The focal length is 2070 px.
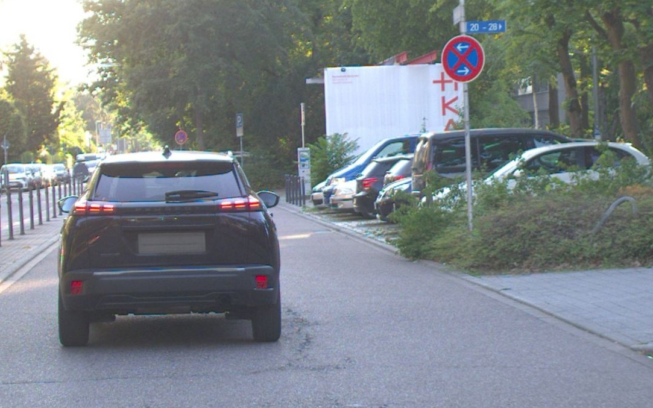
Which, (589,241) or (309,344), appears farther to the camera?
(589,241)

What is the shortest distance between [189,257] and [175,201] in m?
0.44

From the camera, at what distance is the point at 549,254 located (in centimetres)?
2439

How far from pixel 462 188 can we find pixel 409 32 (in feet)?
142

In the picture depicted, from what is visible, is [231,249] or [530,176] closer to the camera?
[231,249]

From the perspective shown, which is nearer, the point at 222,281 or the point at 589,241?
the point at 222,281

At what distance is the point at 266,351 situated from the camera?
52.2 ft

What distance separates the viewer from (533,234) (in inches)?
976

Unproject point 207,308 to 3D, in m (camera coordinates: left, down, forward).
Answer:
(0.89, 0.77, 15.44)

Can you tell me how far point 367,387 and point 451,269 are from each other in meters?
13.0

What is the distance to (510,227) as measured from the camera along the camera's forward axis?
25263 mm

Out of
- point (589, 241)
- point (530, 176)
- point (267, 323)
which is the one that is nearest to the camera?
point (267, 323)

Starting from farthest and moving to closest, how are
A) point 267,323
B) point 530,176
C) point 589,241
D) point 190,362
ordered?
point 530,176 > point 589,241 > point 267,323 > point 190,362

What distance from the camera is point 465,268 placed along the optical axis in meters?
25.6

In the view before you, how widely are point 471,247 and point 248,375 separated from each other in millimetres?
13015

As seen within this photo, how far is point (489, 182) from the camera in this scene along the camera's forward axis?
2866 cm

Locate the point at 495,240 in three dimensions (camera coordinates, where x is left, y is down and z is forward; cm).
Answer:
(-205, 44, 2515)

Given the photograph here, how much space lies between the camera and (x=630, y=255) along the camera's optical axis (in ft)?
76.5

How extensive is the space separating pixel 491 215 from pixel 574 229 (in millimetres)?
2218

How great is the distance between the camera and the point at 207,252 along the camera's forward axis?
15.4m

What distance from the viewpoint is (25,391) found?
1352cm

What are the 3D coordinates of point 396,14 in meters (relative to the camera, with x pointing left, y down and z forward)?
(-2.38, -6.41, 70.06)

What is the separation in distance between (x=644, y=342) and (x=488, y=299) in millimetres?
4796
